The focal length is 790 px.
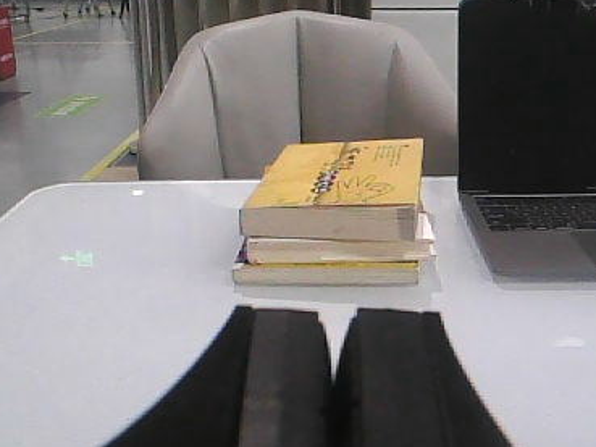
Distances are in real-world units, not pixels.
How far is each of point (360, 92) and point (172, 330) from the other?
2.246 feet

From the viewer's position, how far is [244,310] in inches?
4.66

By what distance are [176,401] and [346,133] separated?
1.13m

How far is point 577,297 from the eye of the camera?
0.61 meters

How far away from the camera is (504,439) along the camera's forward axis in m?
0.09

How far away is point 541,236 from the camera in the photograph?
2.323 ft

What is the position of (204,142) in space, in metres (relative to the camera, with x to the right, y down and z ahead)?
(-0.134, -0.116, 1.142)

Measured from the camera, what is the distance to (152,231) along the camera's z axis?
0.79 m

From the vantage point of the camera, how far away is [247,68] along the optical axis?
1169mm

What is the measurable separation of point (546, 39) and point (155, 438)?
79.2cm

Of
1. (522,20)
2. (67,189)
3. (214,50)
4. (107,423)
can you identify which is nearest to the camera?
(107,423)

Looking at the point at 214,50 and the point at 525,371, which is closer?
the point at 525,371

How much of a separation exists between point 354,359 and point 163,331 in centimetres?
50.7

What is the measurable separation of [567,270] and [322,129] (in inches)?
24.57

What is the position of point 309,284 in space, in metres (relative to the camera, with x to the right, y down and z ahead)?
(0.009, 0.050, 0.652)

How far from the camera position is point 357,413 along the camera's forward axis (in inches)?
3.52

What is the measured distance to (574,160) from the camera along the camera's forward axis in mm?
822

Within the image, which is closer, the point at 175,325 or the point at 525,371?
the point at 525,371

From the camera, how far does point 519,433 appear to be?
17.89 inches

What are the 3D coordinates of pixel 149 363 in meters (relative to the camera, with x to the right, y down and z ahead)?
(-0.100, 0.095, 0.549)

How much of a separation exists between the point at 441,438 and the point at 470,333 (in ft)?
1.63

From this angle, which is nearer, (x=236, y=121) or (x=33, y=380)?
(x=33, y=380)

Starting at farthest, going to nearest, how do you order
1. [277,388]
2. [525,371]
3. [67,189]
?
[67,189] → [525,371] → [277,388]
